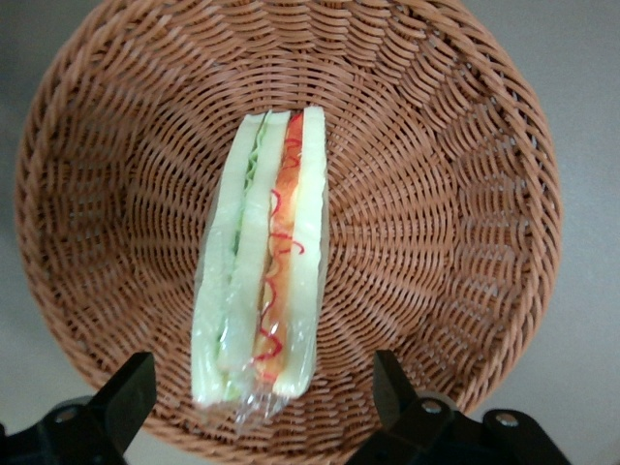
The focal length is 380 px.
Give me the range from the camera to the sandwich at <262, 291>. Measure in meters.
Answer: 0.150 meters
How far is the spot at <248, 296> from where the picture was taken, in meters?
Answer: 0.147 meters
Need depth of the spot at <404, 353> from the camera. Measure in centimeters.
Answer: 25.6 centimeters
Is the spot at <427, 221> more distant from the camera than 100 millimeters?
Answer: yes
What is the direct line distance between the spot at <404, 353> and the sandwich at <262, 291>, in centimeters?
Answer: 14.6 centimeters
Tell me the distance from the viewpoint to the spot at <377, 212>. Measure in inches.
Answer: 9.1 inches
